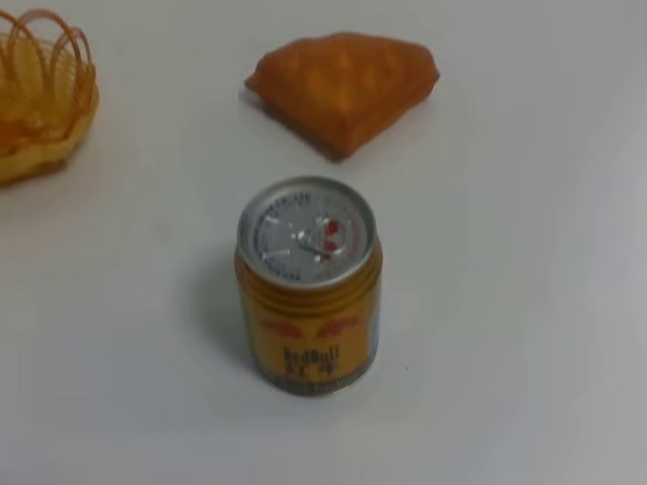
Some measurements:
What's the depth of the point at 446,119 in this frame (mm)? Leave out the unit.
526

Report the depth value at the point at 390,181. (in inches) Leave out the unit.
19.5

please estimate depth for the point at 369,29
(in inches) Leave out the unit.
22.8

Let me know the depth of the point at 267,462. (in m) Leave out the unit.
0.391

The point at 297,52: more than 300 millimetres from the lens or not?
Yes.

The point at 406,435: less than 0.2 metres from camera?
No.

